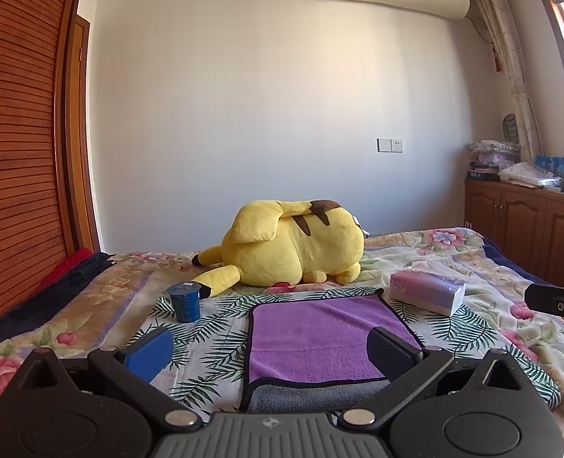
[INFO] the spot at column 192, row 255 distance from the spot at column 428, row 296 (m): 0.759
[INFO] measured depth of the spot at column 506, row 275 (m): 0.689
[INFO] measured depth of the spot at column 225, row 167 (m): 1.678
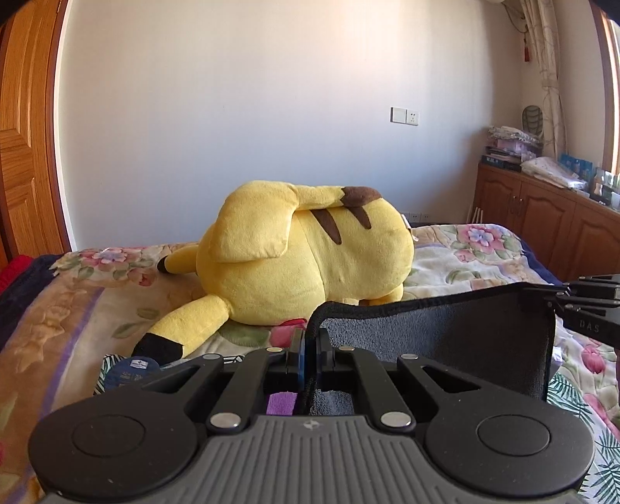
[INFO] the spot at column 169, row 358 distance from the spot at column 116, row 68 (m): 1.432
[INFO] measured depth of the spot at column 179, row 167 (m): 1.205
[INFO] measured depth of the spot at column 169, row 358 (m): 0.323
